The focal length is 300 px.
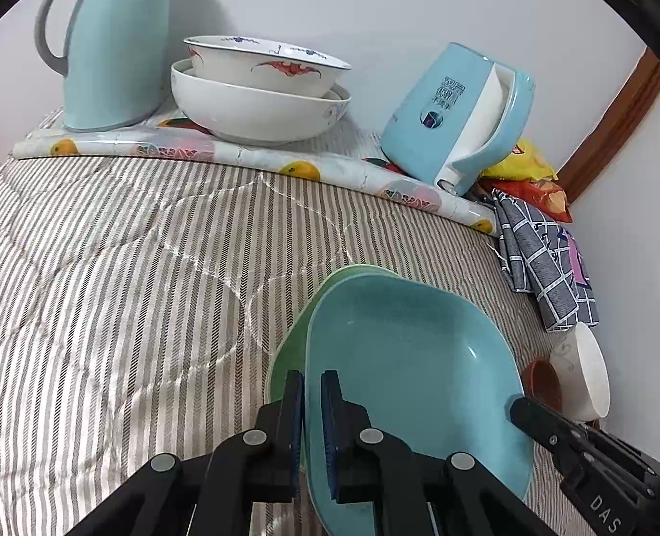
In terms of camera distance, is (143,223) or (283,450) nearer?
(283,450)

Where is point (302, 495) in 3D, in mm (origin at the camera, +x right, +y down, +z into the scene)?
(-13, 123, 126)

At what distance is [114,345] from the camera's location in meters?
0.135

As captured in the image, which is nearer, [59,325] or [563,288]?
[59,325]

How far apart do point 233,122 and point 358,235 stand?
0.494 feet

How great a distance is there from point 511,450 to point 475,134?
30.9 cm

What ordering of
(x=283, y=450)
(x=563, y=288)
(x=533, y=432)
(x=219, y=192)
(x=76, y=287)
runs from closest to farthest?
(x=283, y=450)
(x=533, y=432)
(x=76, y=287)
(x=219, y=192)
(x=563, y=288)

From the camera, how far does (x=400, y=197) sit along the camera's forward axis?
0.307 metres

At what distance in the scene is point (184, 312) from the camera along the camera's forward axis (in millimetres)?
165

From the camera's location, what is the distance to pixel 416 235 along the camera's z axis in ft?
0.990

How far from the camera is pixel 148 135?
0.716ft

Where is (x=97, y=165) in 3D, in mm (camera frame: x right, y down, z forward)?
(-215, -107, 205)

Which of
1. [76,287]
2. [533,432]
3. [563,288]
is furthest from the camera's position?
[563,288]

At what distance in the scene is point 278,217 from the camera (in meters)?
0.241

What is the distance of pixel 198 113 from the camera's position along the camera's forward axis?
0.727 feet

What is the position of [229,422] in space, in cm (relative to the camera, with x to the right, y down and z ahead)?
(-5.4, 8.3, 13.8)

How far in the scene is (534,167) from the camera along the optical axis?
1.303 feet

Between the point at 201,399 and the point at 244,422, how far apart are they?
0.027 meters

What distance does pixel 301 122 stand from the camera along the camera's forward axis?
244 millimetres

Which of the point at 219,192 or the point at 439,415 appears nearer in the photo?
the point at 439,415

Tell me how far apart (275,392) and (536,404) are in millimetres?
148

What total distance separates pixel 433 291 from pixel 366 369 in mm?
64

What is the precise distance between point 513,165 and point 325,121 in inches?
13.28
